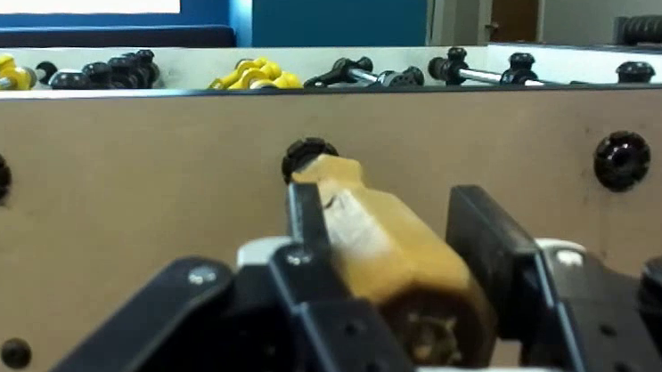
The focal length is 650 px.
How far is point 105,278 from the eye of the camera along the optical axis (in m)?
0.292

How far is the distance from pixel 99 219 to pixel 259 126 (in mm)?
83

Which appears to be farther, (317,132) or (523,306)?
(317,132)

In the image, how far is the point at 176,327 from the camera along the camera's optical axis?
10.3 cm

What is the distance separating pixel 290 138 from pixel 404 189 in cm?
5.9

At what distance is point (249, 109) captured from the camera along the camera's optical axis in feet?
0.933

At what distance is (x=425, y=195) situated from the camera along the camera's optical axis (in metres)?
0.309

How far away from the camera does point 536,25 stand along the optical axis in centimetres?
352.1

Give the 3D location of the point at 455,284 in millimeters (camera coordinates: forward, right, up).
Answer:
(146, 27, -21)

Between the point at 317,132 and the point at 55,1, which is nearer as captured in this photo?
the point at 317,132

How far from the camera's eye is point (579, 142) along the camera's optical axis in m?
0.315

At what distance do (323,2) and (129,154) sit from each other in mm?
1497

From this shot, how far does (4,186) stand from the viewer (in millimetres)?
274

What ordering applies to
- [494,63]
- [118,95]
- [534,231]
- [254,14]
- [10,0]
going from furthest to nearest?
1. [10,0]
2. [254,14]
3. [494,63]
4. [534,231]
5. [118,95]

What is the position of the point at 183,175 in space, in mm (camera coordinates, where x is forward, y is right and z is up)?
(287, -66, 5)

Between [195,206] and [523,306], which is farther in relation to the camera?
[195,206]

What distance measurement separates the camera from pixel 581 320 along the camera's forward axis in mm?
104

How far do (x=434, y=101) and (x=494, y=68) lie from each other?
0.642 meters

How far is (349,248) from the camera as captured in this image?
0.528ft

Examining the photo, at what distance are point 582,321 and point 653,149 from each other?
24.9 cm

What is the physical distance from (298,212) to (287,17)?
1.609 meters

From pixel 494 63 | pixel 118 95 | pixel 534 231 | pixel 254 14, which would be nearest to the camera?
pixel 118 95

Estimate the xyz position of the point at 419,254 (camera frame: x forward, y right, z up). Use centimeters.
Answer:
(15.2, 2.0, -1.5)
